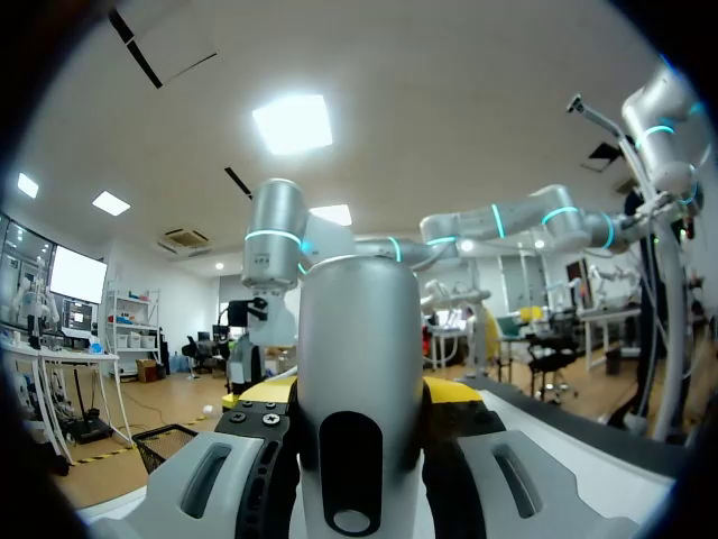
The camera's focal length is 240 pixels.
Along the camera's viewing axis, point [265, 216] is 35 centimeters out.
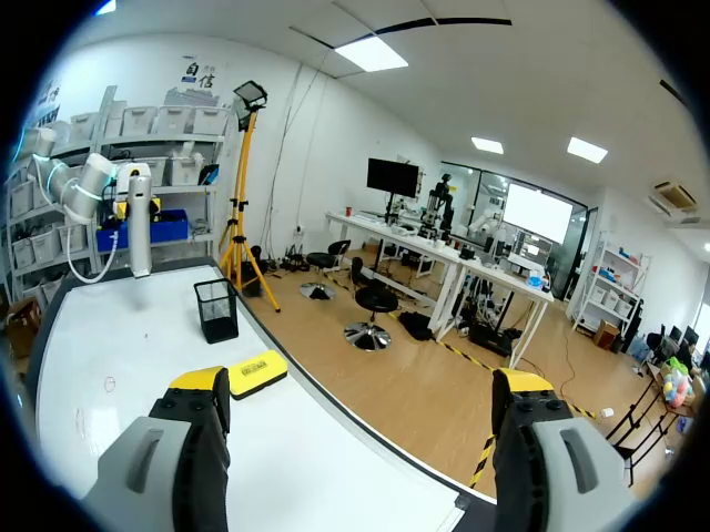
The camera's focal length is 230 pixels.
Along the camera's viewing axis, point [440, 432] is 102 centimeters out.
